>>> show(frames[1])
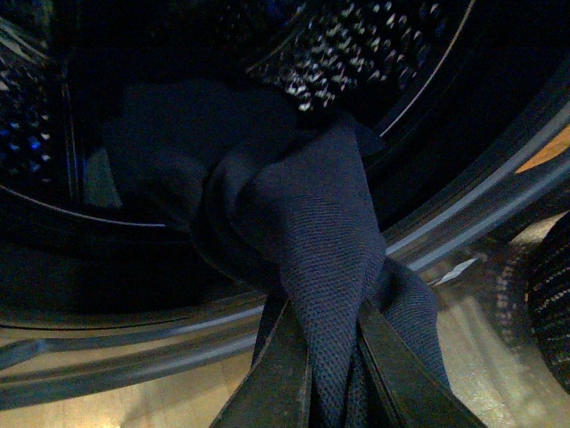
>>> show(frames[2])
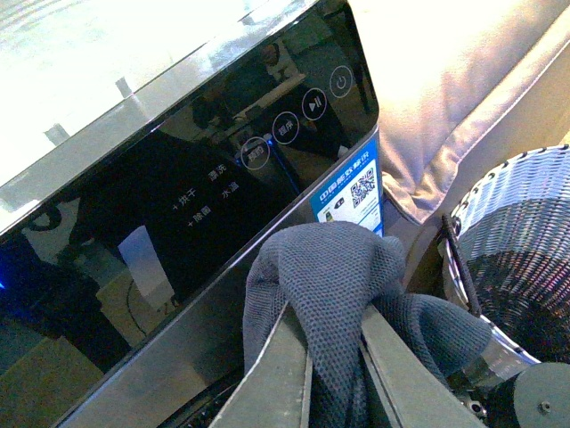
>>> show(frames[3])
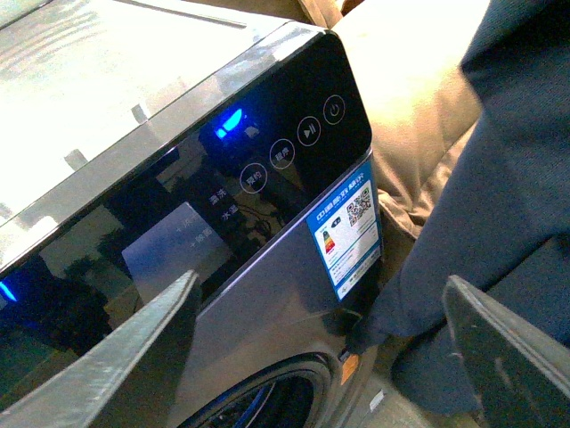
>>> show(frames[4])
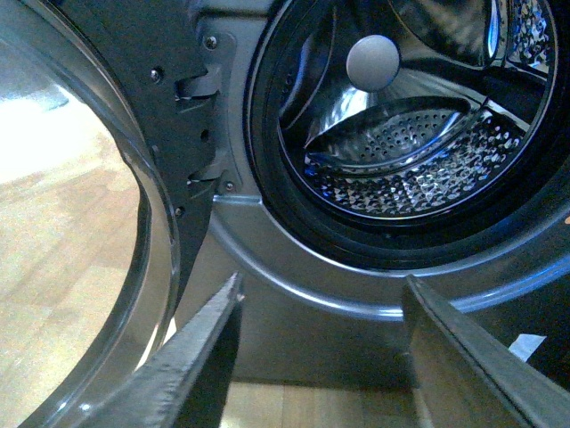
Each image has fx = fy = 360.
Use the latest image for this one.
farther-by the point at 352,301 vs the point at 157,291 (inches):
9.0
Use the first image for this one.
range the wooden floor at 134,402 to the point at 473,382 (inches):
20.4
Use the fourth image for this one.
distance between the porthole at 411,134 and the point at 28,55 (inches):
31.0
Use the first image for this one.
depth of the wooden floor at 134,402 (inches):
19.3
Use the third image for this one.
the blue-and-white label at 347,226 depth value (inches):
11.4
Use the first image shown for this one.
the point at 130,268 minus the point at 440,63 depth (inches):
-1.8
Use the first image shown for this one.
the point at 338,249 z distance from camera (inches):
3.1
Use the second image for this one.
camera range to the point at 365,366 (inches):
2.7
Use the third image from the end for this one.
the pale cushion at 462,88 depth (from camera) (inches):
14.2
